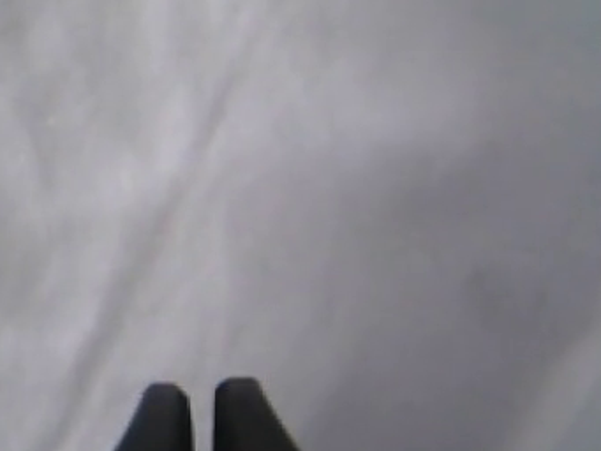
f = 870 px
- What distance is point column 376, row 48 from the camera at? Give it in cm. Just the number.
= 13.4
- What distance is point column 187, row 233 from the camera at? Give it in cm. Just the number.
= 14.2
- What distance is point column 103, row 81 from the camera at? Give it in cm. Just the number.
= 14.0
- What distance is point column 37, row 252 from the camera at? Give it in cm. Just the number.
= 14.6
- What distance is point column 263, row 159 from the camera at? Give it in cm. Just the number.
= 13.9
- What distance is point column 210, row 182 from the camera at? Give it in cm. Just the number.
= 14.0
